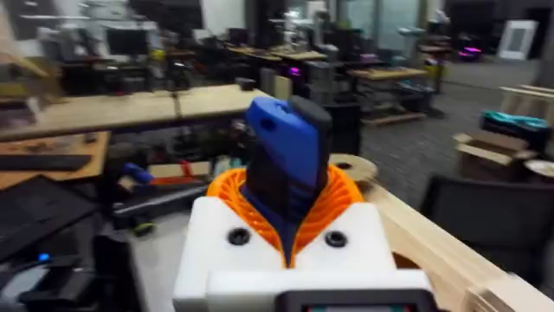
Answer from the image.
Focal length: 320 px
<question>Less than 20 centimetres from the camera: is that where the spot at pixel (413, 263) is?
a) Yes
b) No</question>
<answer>b</answer>
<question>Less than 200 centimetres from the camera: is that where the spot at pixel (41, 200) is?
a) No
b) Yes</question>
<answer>b</answer>
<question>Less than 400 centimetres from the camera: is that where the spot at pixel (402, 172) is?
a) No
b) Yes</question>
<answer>b</answer>
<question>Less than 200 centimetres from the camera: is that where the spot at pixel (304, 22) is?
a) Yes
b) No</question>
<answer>b</answer>
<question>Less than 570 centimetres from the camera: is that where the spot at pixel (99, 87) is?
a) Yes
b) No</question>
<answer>a</answer>
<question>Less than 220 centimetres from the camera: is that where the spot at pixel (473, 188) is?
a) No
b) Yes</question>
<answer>b</answer>
